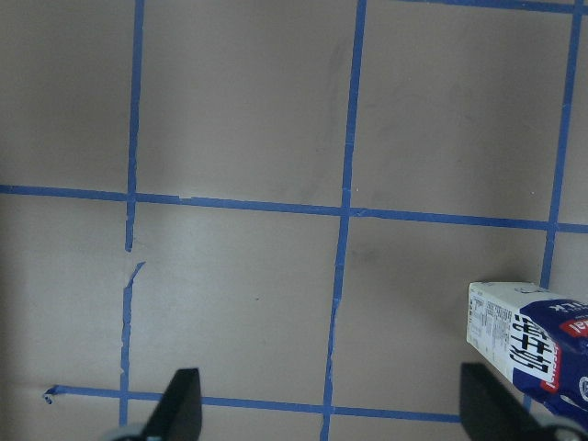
Q: Compared with point (524, 310), is point (218, 263) closer to the camera? Return a boolean.
A: false
Q: How far from the camera would you say point (97, 130) is? Reply in plain English.
A: It's 483 millimeters away.
Q: depth of point (2, 191)
Reply in plain English.
A: Somewhere near 492 millimeters.
Q: Distance of point (218, 263) relative to point (163, 428)? Reply in plain English.
A: roughly 392 millimeters
Q: Depth ordering question: point (72, 273) in front of point (163, 428) relative to the camera? Return a boolean.
A: false
Q: What's the depth of point (511, 417) in this frame? Reply in plain English.
A: It's about 112 millimeters away.
